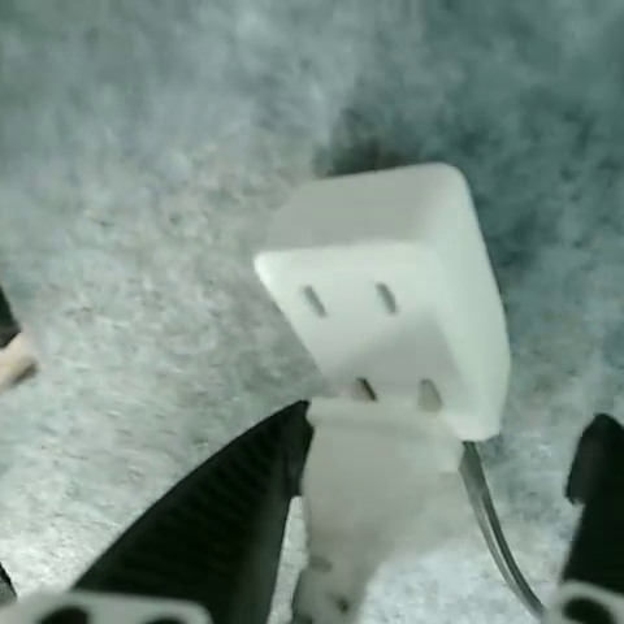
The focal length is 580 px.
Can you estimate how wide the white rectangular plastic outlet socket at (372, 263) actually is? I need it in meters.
From the image, the width of the white rectangular plastic outlet socket at (372, 263) is estimated at 0.035 metres.
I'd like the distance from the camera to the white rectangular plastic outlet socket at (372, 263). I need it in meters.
The picture puts the white rectangular plastic outlet socket at (372, 263) at a depth of 0.080 metres.
